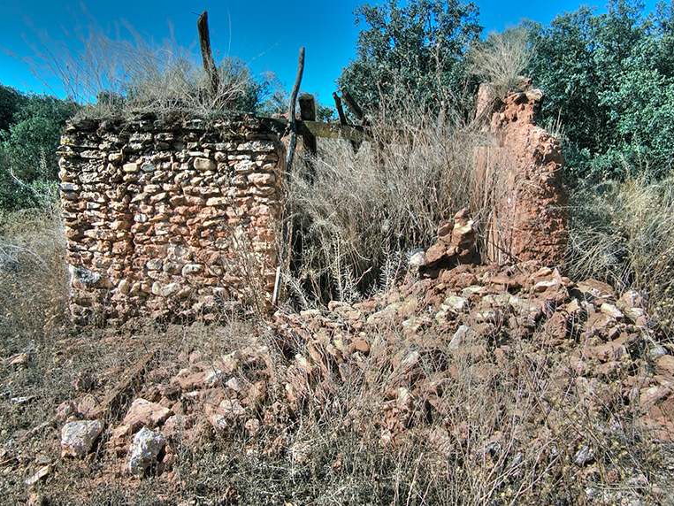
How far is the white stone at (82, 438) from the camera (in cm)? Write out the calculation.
Edge pixels: (61, 431), (102, 431)
True span ≈ 24.6 cm
Span in pixels = 102 - 61 = 41 px
Focal length ≈ 450 px
Depth = focal length × true span / span in pixels = 450 × 24.6 / 41 = 270.0 cm
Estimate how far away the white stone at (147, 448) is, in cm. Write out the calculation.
Edge pixels: (154, 430), (134, 475)
True span ≈ 27.7 cm
Span in pixels = √((154 - 134)² + (475 - 430)²) = 49 px
Depth = focal length × true span / span in pixels = 450 × 27.7 / 49 = 254.4 cm
